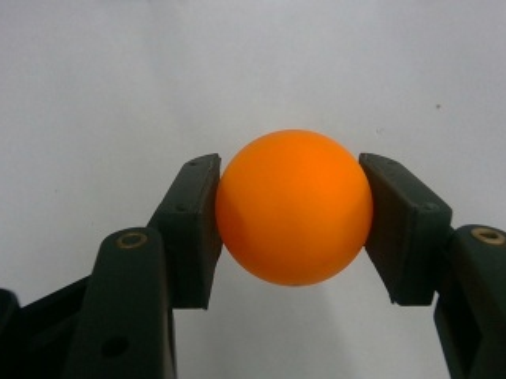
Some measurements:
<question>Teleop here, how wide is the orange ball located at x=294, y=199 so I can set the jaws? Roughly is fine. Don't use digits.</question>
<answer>forty-two millimetres</answer>
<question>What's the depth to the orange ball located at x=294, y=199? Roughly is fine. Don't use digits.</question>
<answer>eighty-five millimetres</answer>
